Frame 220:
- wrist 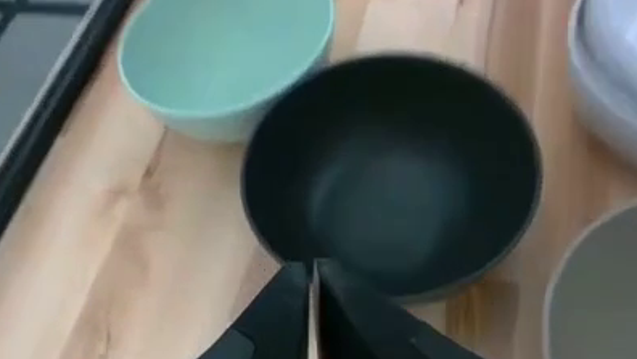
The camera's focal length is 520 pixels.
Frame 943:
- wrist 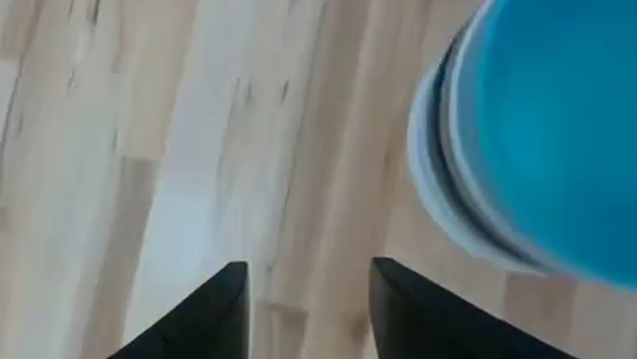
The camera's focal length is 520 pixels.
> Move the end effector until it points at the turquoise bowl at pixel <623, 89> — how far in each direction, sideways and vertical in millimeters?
138 mm right, 23 mm up
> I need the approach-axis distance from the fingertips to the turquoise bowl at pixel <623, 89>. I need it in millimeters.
114 mm
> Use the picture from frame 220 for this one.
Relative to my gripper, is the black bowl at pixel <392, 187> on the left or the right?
Right
